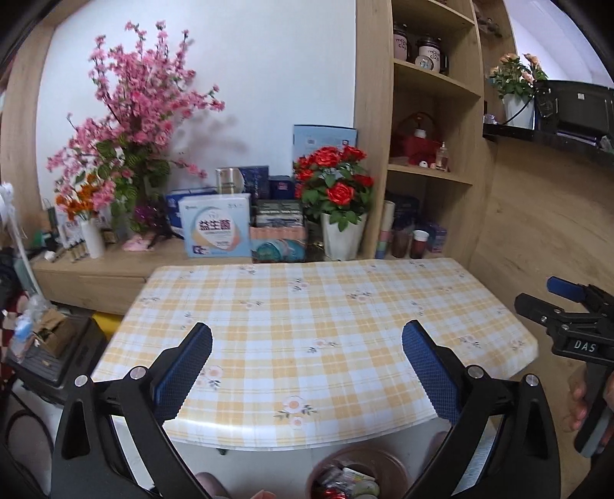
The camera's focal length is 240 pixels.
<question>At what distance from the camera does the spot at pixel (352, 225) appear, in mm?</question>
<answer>811 mm.</answer>
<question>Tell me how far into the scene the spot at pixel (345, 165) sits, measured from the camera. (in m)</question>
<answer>0.717 m.</answer>
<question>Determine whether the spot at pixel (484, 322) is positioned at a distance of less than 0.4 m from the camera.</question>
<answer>Nope.</answer>
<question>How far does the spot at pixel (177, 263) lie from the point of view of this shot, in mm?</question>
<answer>840 mm.</answer>
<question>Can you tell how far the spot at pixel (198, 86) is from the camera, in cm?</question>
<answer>79.9 cm.</answer>
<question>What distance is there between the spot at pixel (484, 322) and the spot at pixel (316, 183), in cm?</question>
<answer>69.4 cm.</answer>
